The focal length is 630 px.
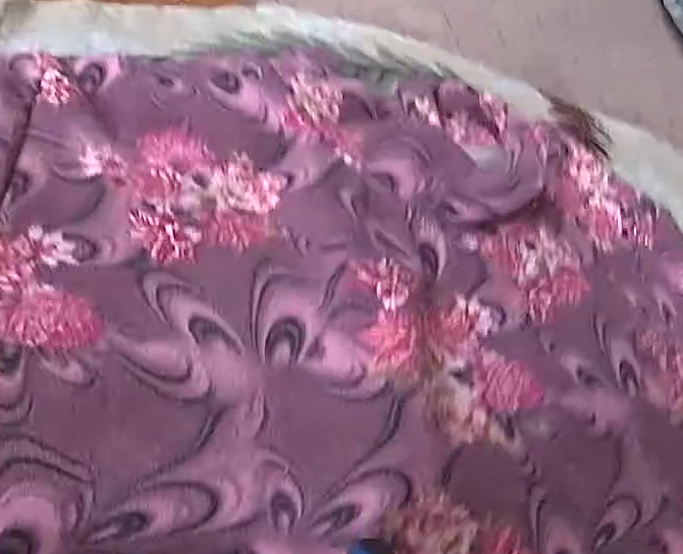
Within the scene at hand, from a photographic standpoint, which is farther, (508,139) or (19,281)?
(508,139)

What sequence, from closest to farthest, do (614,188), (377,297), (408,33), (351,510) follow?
(351,510) → (377,297) → (614,188) → (408,33)

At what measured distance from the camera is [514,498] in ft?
0.480

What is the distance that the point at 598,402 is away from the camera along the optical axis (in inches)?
7.26

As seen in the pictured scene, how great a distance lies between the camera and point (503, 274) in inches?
7.89

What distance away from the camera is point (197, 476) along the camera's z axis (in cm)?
11.4

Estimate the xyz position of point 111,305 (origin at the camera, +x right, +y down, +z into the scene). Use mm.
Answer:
(-50, 6, 131)

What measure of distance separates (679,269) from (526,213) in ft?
0.308

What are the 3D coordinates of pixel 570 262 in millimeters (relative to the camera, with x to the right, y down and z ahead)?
(86, -8, 224)

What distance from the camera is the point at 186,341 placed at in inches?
5.24

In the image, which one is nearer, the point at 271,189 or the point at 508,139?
the point at 271,189

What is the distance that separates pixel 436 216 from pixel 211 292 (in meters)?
0.083

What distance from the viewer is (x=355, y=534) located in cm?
11.9

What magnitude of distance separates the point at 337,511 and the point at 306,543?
0.033 ft

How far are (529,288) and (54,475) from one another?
15.7cm

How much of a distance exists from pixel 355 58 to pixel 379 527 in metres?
0.235

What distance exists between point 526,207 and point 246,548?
16.3cm

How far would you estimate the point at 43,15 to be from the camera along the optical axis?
24.0cm

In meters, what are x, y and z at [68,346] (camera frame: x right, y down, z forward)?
(-0.056, 0.014, 0.120)

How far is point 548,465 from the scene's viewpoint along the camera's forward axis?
15.9 centimetres

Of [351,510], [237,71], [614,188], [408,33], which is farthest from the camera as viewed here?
[408,33]

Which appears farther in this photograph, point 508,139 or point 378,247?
point 508,139

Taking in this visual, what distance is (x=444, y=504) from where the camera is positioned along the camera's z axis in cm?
13.5
